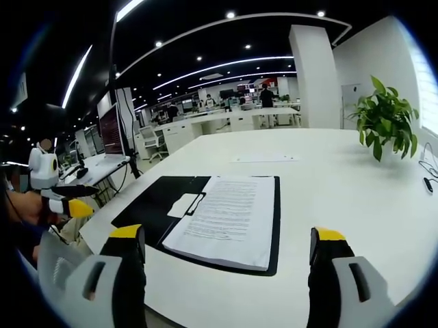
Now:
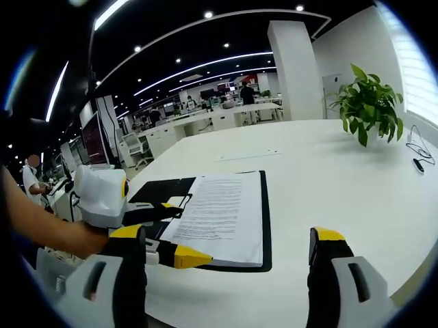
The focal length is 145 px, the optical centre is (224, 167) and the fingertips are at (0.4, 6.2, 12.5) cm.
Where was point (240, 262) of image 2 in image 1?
[246, 265]
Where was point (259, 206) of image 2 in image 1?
[271, 211]
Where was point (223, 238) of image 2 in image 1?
[233, 240]
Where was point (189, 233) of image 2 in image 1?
[200, 231]
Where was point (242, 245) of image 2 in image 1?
[251, 248]
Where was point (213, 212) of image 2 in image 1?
[225, 213]
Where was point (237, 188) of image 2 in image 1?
[251, 191]
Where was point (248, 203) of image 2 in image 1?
[261, 208]
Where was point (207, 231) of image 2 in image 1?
[217, 231]
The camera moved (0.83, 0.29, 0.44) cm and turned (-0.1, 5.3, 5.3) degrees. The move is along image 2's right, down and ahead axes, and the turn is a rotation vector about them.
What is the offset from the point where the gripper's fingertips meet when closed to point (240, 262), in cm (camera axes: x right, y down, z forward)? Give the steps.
Match in image 1: (246, 265)
Lens distortion: too large to triangulate
Estimated depth ~ 19.5 cm
Right of the camera ~ 2.5 cm
Down from the camera ~ 15.4 cm
From the fingertips = (right, down, depth) - fingertips = (2.5, 15.4, 19.5) - (0.4, 6.2, 12.5) = (2.1, 9.2, 7.0) cm
Between the fingers? no
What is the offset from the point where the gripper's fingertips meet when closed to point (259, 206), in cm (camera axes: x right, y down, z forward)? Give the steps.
Match in image 1: (271, 211)
Lens distortion: small
Without the rotation = (271, 211) rotated by (0.1, -5.3, -5.3) degrees = (260, 206)
Shift in x = 260 - 259 = 1 px, too small to triangulate
Estimated depth ~ 30.4 cm
Right of the camera ~ 7.6 cm
Down from the camera ~ 8.6 cm
From the fingertips = (right, down, depth) - fingertips = (7.6, 8.6, 30.4) - (0.4, 6.2, 12.5) = (7.2, 2.4, 17.9) cm
Between the fingers? no
